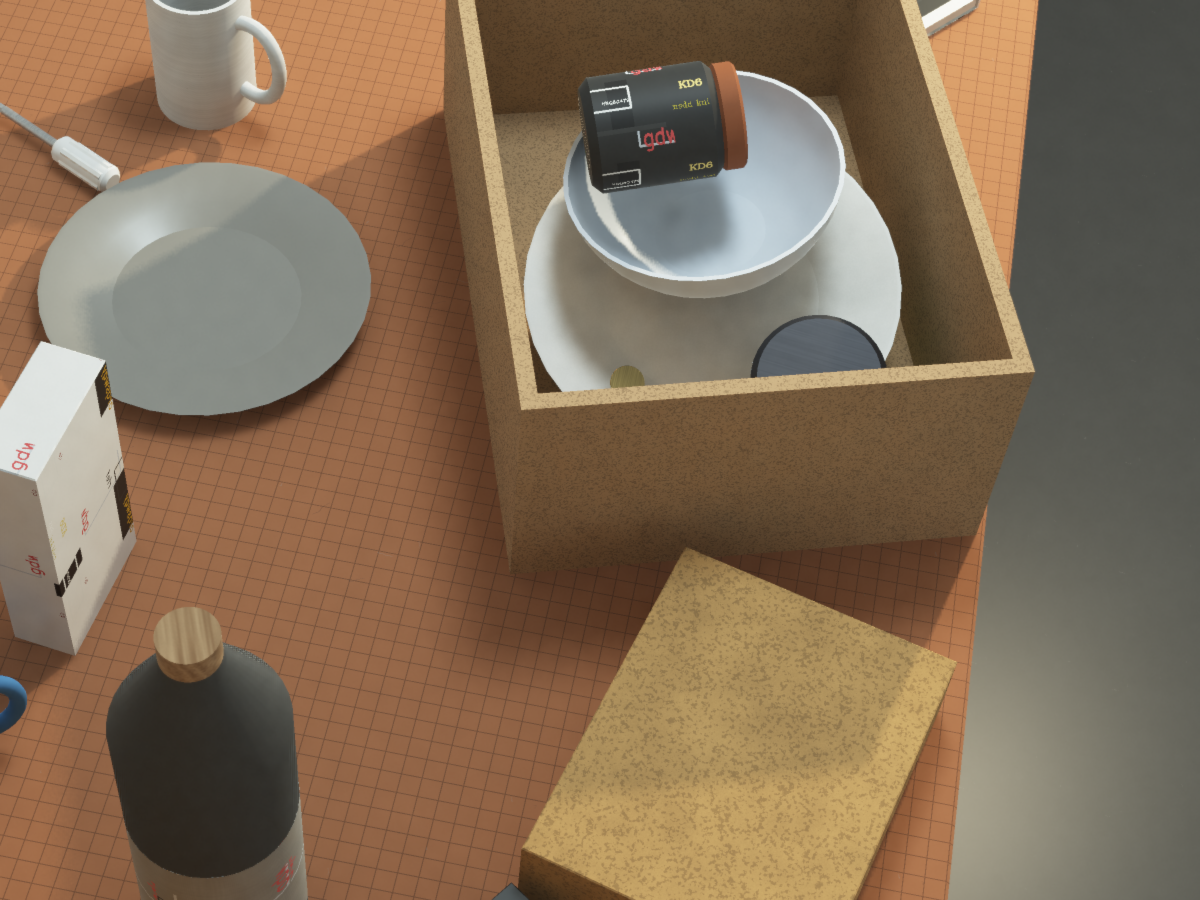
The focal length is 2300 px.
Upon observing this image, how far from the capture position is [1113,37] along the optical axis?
9.895 feet

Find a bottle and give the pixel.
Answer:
[207,769]

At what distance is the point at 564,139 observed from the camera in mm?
1642

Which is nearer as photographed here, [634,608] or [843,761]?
[843,761]

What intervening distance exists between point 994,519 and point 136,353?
4.229ft

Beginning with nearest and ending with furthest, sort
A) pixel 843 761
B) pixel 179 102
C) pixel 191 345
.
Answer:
1. pixel 843 761
2. pixel 191 345
3. pixel 179 102

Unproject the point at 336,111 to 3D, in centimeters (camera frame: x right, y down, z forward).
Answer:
(-18.9, -24.3, 164.7)

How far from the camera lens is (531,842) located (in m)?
1.25

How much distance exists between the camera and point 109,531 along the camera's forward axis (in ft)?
4.48

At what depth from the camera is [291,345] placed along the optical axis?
1.51m

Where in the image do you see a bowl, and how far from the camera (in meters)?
[722,205], 1.516 meters

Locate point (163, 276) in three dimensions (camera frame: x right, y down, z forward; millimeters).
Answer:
(-293, -116, 1541)

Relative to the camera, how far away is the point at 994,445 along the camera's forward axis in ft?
4.55

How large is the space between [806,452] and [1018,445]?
1295 millimetres

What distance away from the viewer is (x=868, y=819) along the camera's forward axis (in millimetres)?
1277

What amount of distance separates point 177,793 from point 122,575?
0.37 m

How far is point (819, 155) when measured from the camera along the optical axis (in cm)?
148.4

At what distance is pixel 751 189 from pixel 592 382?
0.568 feet

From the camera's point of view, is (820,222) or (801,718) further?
(820,222)
